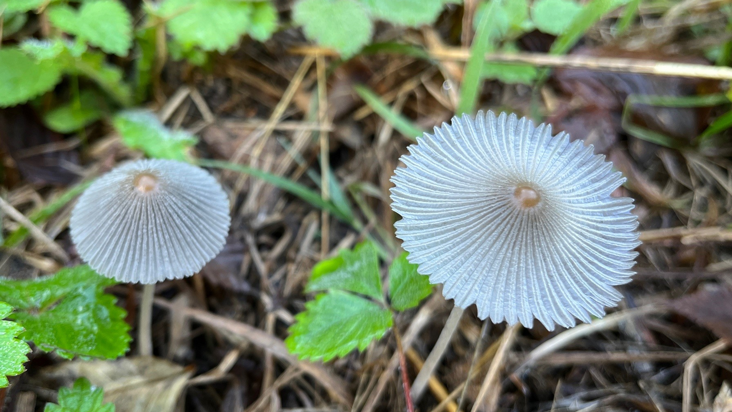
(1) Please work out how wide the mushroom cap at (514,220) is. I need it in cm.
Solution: I'd estimate 2.7 centimeters.
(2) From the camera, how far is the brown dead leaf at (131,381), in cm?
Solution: Roughly 7.5 centimeters.
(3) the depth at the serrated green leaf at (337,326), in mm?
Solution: I'd estimate 72 millimeters.
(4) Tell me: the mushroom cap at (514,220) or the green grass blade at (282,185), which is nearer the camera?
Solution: The mushroom cap is closer.
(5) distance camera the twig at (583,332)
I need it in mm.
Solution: The twig at (583,332) sits about 81 millimeters away.
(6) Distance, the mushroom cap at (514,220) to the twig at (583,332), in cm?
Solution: ~3.0 centimeters
